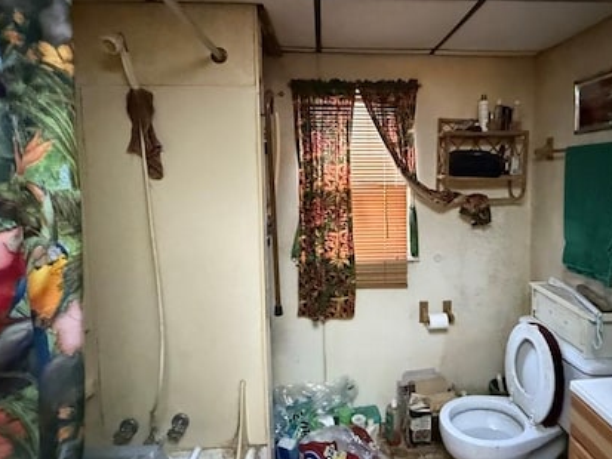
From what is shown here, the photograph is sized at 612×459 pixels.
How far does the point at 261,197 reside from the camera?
1681mm

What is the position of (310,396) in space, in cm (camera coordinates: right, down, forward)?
(4, 95, 249)

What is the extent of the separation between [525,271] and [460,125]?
967 mm

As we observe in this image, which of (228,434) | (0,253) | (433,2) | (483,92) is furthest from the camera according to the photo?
(483,92)

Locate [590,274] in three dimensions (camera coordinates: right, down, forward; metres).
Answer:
(1.31, 0.21, 1.80)

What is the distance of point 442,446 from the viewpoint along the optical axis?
2366 millimetres

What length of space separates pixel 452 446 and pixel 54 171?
1.93 metres

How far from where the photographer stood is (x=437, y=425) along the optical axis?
2.39 m

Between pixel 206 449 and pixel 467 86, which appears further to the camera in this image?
pixel 467 86

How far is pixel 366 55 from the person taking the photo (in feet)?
7.37

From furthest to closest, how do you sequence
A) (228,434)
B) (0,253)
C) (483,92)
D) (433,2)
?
(483,92), (228,434), (433,2), (0,253)

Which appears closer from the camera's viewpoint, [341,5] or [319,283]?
[341,5]

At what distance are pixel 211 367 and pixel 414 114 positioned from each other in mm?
1620

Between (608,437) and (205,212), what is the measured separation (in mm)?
1497

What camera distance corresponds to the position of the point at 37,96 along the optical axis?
2.14 feet

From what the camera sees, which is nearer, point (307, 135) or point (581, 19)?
point (581, 19)

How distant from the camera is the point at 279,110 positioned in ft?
7.59

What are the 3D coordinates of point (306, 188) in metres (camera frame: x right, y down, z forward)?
(0.01, -0.23, 2.31)

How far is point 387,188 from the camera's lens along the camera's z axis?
236 cm

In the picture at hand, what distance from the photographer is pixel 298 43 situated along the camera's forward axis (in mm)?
2092

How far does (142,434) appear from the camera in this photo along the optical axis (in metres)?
1.83

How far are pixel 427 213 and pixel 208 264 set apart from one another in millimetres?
1286

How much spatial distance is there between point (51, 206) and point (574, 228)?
81.0 inches
